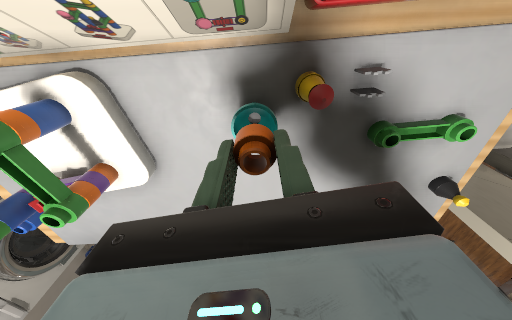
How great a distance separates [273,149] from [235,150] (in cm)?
2.8

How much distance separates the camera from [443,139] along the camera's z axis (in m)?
0.279

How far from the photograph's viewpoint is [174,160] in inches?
11.83

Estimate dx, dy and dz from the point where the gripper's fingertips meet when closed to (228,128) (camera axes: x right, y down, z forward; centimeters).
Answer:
(-4.0, -3.4, 11.6)

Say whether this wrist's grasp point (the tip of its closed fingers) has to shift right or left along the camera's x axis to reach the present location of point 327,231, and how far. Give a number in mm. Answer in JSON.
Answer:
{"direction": "right", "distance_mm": 21}

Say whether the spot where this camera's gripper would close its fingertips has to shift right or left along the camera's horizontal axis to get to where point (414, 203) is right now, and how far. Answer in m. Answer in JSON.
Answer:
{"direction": "right", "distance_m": 0.047}

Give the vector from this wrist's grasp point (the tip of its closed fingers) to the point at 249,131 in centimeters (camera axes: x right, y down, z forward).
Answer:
(-0.4, -0.9, -1.8)

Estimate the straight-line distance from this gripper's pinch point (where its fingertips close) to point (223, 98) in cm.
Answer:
12.4

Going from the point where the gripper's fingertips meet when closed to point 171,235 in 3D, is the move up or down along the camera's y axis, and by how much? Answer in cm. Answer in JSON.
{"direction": "down", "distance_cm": 3.9}

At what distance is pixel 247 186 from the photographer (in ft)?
1.090

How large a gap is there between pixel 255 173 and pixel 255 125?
0.038m

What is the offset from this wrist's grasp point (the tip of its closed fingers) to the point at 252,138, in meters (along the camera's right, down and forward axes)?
(-0.002, -0.003, -0.022)

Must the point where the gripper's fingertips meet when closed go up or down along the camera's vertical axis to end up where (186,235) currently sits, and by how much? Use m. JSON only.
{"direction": "down", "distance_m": 0.038}

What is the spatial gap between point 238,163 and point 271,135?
0.034m

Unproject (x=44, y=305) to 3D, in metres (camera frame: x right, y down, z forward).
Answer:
(-1.848, 1.271, 1.585)

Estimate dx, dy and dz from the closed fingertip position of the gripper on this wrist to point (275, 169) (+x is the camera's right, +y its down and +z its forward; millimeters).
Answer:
(34, 29, 158)

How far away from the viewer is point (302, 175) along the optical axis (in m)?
0.092

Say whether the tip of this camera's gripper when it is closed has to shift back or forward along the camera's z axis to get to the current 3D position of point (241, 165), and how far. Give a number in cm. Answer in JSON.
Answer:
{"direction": "back", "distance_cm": 2.2}

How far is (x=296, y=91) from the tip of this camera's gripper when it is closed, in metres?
0.122

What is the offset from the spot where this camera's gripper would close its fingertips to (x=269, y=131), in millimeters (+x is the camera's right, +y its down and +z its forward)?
(11, -10, -9)
